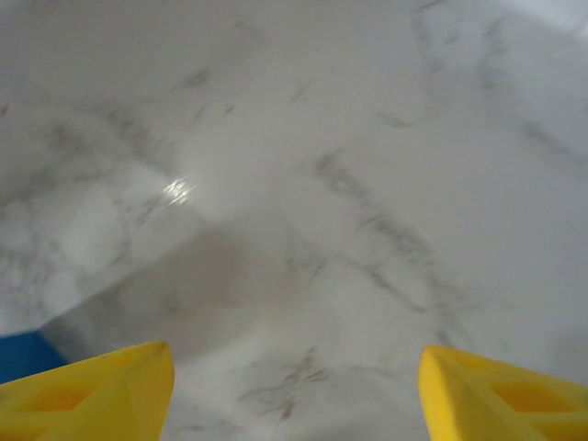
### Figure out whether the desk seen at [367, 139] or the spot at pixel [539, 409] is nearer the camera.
the spot at pixel [539, 409]

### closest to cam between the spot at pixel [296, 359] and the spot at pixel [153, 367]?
the spot at pixel [153, 367]

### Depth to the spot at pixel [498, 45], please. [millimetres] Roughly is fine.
173 millimetres

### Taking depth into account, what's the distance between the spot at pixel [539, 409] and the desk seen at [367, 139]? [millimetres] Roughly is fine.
132 millimetres

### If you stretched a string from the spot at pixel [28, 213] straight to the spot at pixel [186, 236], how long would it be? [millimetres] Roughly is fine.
93 millimetres

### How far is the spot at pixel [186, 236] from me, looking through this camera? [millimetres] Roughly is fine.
182 millimetres

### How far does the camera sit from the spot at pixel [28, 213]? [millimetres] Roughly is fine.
196 millimetres

